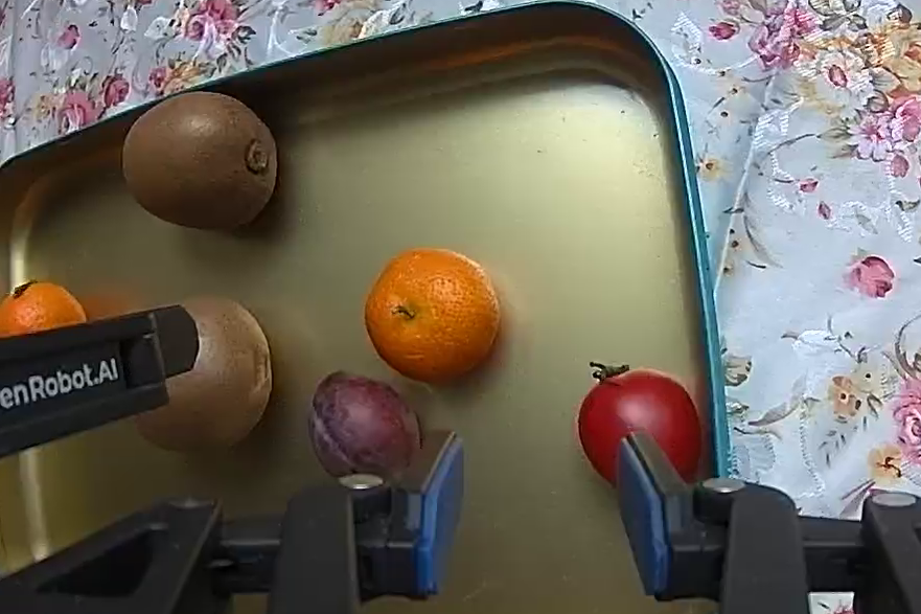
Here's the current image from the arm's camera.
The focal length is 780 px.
[request] Imagine a barrier running down the left edge of the frame. Which would be nearer to it sideways, the small orange fruit at [430, 313] or the kiwi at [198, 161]? Return JSON.
[reply] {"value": "the kiwi"}
[request] Taking the top-left corner as the origin, which would have the maximum y pixel coordinate, the kiwi or the small orange fruit at [430, 313]? Return JSON.
[reply] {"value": "the small orange fruit"}
[request] If a level laser beam moves upward across the image from its bottom, which of the kiwi or the small orange fruit at [430, 313] does it cross first? Return JSON.
[reply] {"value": "the small orange fruit"}
[request] With col = 1 - int(2 * x / width), which index would the kiwi get, column 0 or column 1? Return JSON.
[reply] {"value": "column 1"}
